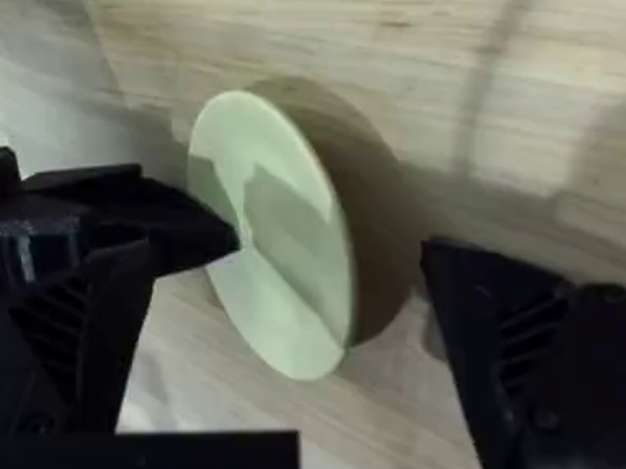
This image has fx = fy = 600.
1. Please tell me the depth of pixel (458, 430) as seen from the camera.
22.9 centimetres, roughly.
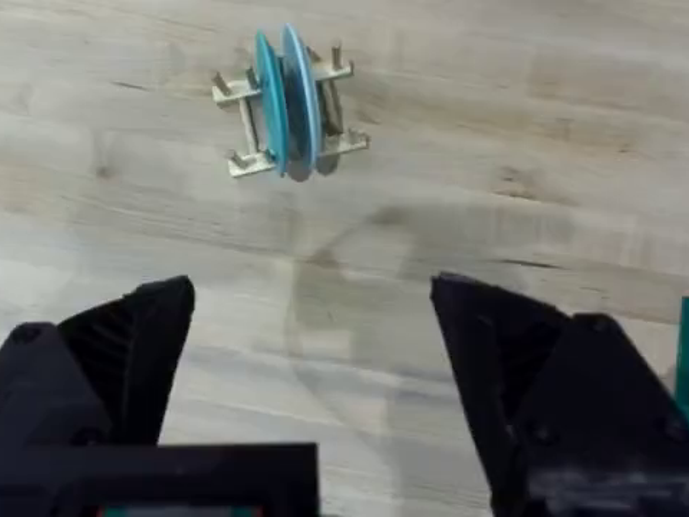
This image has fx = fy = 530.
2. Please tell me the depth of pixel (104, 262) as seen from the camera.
48.3 centimetres, roughly.
